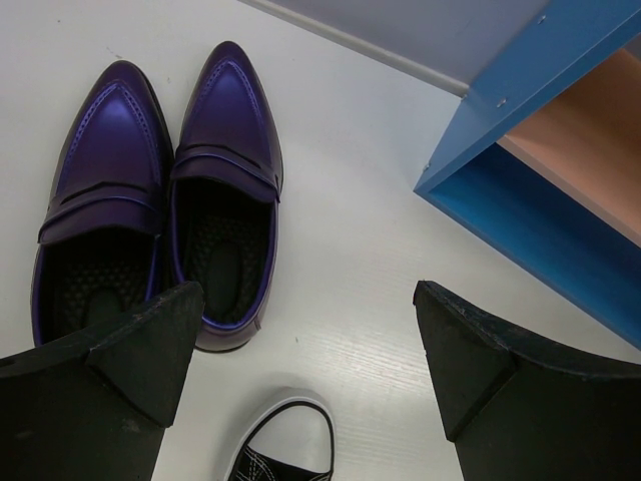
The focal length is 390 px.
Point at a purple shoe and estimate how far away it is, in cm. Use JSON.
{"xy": [227, 167], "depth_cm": 30.9}
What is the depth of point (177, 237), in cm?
28.5
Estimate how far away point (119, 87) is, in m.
0.334
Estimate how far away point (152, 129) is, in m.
0.341
